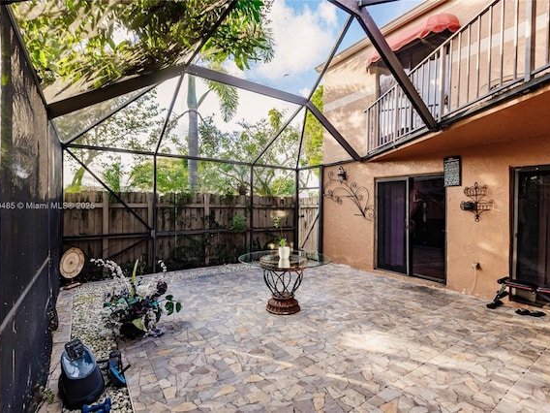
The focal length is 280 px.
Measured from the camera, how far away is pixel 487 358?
2594 millimetres

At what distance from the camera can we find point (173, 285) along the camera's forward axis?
4997 millimetres

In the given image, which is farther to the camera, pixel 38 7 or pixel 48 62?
pixel 48 62

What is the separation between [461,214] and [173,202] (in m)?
5.66

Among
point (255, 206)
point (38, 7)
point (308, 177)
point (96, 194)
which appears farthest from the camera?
point (308, 177)

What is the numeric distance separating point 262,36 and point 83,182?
19.3 ft

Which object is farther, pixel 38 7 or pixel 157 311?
pixel 157 311

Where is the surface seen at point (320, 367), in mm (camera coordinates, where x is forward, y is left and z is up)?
(2462, -399, -1423)

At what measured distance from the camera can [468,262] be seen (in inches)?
180

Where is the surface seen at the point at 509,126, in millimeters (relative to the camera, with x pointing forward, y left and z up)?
(3472, -2967, 1008)

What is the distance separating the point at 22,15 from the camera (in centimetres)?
164

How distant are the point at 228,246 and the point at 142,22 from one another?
5.51 m

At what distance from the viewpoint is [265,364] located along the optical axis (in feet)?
8.32

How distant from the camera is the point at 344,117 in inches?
275

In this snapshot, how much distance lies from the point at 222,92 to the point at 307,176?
18.7 ft

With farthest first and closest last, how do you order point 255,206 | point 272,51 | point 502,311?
point 255,206
point 272,51
point 502,311

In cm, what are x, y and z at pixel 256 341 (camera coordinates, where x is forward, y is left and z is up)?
(294, 20, -142)

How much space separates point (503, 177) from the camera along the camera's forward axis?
4.16 m

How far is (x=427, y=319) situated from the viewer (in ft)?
11.5

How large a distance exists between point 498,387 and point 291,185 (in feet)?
32.9

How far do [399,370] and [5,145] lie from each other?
3.11m

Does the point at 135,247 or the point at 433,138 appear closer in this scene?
the point at 433,138

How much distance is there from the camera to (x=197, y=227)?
21.6 feet
